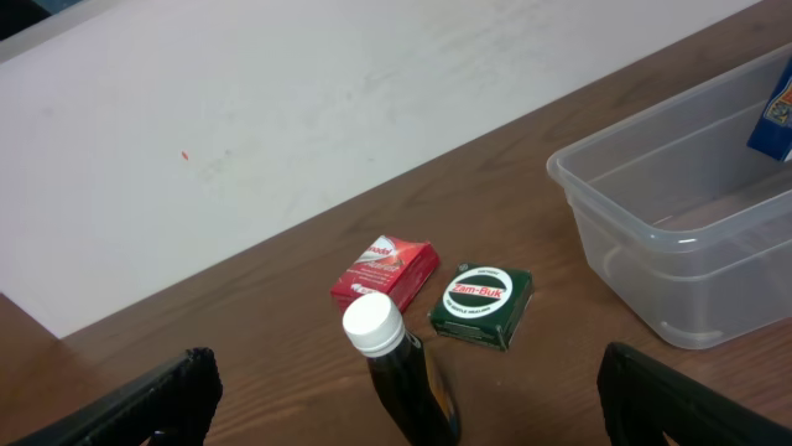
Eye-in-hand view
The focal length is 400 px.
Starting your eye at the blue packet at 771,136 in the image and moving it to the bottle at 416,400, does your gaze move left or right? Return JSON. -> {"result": "left"}
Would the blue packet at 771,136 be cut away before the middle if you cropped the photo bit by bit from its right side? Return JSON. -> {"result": "yes"}
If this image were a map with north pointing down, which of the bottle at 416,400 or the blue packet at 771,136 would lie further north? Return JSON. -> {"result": "the bottle"}
